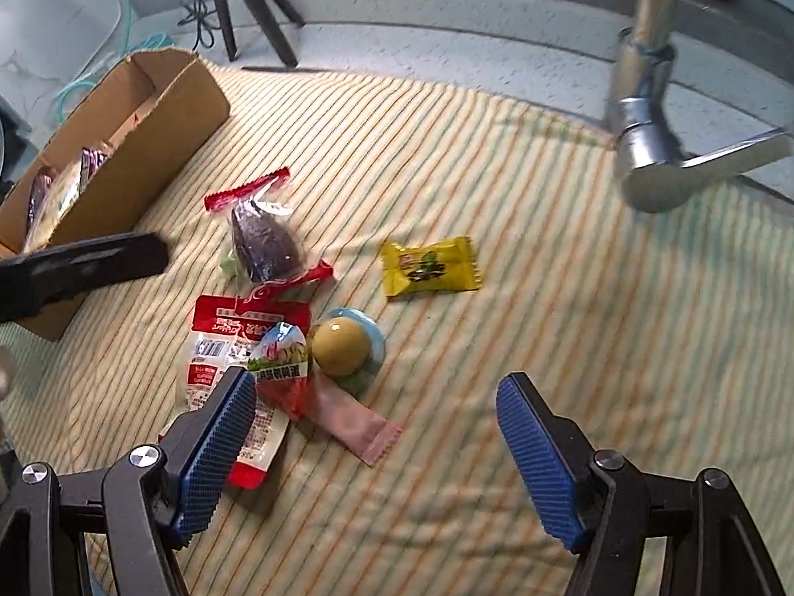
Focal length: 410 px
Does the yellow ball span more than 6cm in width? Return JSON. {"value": false}
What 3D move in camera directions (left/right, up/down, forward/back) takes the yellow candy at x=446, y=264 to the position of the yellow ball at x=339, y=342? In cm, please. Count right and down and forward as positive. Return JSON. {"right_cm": -5.2, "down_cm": 3.6, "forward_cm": -1.5}
